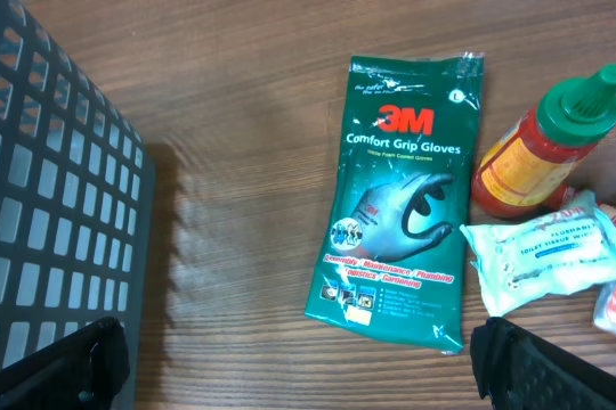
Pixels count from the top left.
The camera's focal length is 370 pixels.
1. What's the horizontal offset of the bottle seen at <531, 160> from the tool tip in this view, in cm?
right: 15.5 centimeters
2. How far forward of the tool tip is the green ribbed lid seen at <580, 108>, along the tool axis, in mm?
143 millimeters
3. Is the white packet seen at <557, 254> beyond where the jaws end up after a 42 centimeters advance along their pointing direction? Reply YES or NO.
NO
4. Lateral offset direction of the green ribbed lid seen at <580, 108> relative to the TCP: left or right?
right
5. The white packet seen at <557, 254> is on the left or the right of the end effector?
right
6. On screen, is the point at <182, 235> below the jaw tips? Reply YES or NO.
NO
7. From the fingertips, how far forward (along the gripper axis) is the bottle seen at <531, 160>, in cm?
17.0 centimeters
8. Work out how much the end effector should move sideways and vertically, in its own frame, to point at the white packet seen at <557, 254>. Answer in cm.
right: 20.6 centimeters and down: 9.6 centimeters
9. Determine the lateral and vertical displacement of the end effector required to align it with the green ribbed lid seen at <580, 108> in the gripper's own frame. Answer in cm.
right: 15.8 centimeters and up: 3.0 centimeters
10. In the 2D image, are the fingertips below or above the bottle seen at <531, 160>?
below
